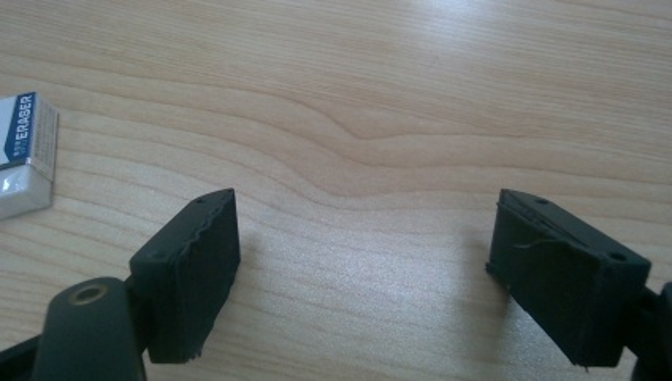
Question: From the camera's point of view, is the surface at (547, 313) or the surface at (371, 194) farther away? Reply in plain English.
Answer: Seen from the camera, of the surface at (371, 194) and the surface at (547, 313) the further one is the surface at (371, 194).

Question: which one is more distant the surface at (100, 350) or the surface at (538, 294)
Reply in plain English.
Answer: Of the surface at (100, 350) and the surface at (538, 294), the one farther from the camera is the surface at (538, 294).

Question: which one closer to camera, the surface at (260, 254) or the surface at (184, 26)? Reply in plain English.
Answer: Between the surface at (260, 254) and the surface at (184, 26), the one closer to the camera is the surface at (260, 254).

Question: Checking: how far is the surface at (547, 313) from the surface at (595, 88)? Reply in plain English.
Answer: The vector from the surface at (547, 313) to the surface at (595, 88) has a length of 111 millimeters.

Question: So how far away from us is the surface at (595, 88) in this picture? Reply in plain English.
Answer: By my estimate, the surface at (595, 88) is 137 millimeters from the camera.

